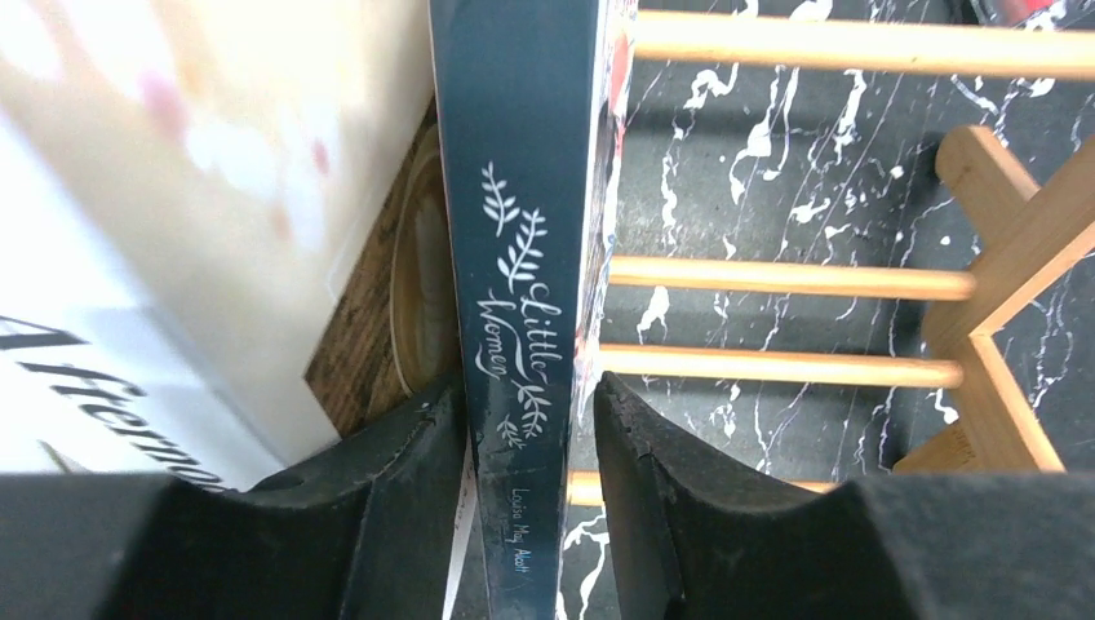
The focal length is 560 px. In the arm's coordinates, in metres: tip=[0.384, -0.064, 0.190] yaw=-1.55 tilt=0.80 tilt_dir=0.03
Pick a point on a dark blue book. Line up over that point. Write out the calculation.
Dark blue book: pixel (530, 57)
Spot straight below the gripper: (528, 381)
Error right in the image ≈ 0.001 m
Error up in the image ≈ 0.059 m
Image right, in the arm's axes = (cos(yaw), sin(yaw)) = (cos(-1.55), sin(-1.55)) = (0.021, -1.000)
Image up, in the arm's axes = (-sin(yaw), cos(yaw)) = (1.000, 0.021)
Move = error right × image right + error up × image up = 0.001 × (0.021, -1.000) + 0.059 × (1.000, 0.021) = (0.059, 0.000) m
Target = tip + move = (0.384, -0.064) + (0.059, 0.000) = (0.443, -0.064) m
Distance to move = √(0.059² + 0.000²) = 0.059 m
Lined up to begin with (within 0.02 m)? 0.059 ≥ 0.02, so no
